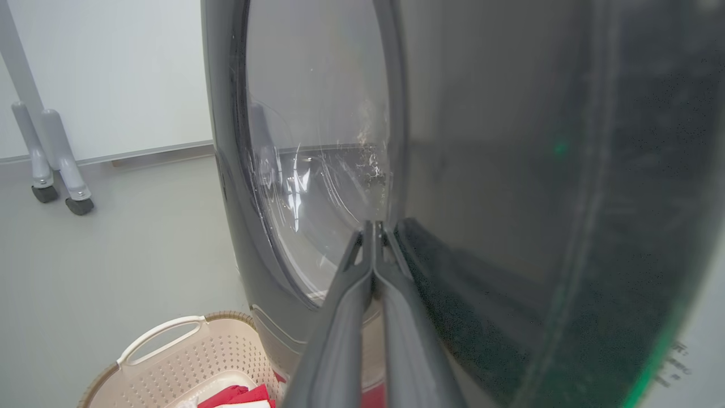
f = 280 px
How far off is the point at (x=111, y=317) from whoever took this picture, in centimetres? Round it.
50 centimetres
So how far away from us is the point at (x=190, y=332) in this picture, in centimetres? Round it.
39 centimetres
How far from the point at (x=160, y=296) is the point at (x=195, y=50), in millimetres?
731 millimetres
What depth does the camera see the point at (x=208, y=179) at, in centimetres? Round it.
93 centimetres
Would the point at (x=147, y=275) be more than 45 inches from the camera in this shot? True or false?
false
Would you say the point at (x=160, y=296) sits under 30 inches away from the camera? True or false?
true
